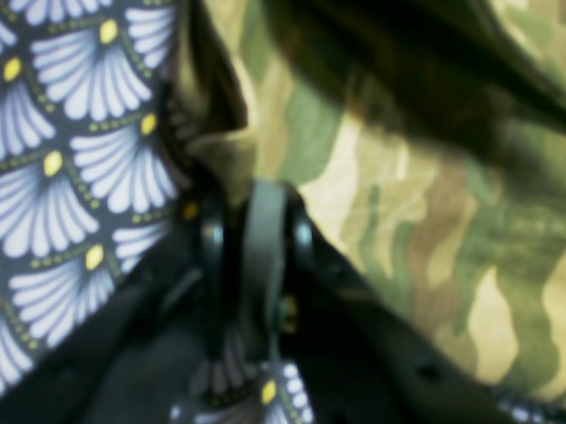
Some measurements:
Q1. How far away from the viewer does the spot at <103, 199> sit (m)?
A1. 0.112 meters

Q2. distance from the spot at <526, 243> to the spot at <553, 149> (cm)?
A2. 2.9 centimeters

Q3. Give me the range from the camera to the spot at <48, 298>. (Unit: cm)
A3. 10.6 centimeters

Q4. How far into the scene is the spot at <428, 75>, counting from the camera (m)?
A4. 0.128 meters

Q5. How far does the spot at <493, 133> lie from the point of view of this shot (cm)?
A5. 13.0 centimeters

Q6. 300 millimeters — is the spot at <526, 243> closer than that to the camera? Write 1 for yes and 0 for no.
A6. 1

